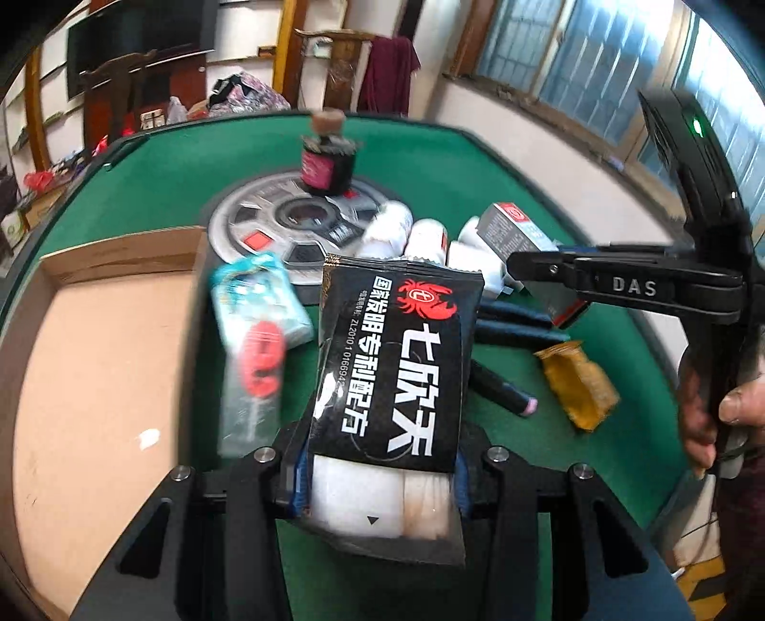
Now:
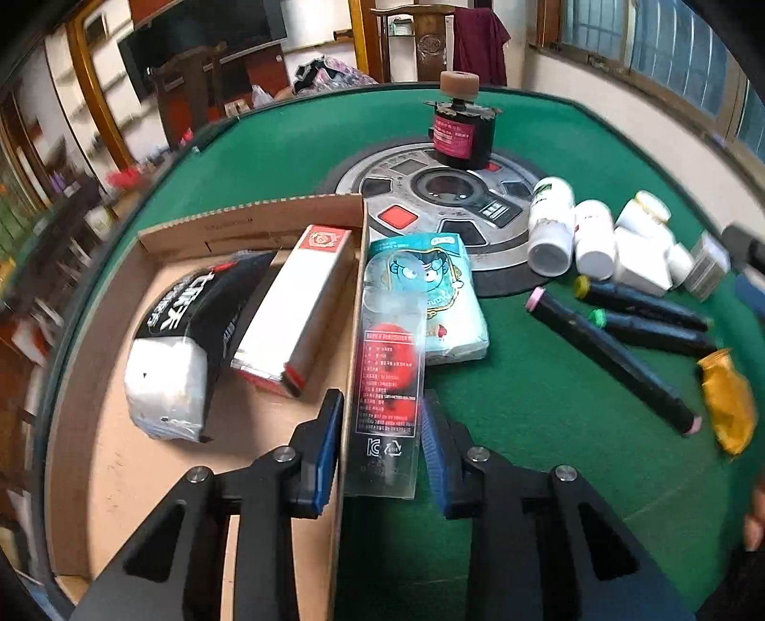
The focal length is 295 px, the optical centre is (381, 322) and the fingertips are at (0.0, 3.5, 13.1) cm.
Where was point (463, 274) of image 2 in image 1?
[284, 288]
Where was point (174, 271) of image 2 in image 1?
[69, 292]
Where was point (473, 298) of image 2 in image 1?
[295, 306]
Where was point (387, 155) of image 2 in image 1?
[261, 183]
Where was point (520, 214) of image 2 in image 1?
[360, 235]
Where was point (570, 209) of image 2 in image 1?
[403, 229]
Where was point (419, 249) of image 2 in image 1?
[249, 271]
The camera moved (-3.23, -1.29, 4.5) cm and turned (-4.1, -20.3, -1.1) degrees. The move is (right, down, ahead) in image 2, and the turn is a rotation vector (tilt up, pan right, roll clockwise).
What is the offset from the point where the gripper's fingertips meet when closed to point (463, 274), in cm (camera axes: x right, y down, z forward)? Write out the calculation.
In image 1: (284, 288)
Lens distortion: too large to triangulate
Estimated depth ≈ 15.0 cm
Right of the camera = (x - centre x) · depth / focal length = (463 - 381) · 15.0 / 295 = 4.2 cm
Down from the camera = (y - centre y) · depth / focal length = (274 - 322) · 15.0 / 295 = -2.4 cm
From the fingertips = (right, down, depth) - fingertips = (4.2, -2.4, 15.0) - (0.0, 3.5, 13.1) = (4.2, -5.9, 1.9) cm
If I closed now, would that point be between the fingertips? no
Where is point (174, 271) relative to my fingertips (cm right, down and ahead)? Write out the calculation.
In image 1: (69, 292)
Lens distortion: too large to triangulate
Estimated depth ≈ 19.3 cm
Right of the camera ≈ -16.8 cm
Down from the camera ≈ -4.1 cm
From the fingertips = (right, down, depth) - fingertips = (-16.8, -4.1, 19.3) - (0.0, 3.5, 13.1) = (-16.8, -7.6, 6.2) cm
If I closed now, would that point be between the fingertips? no
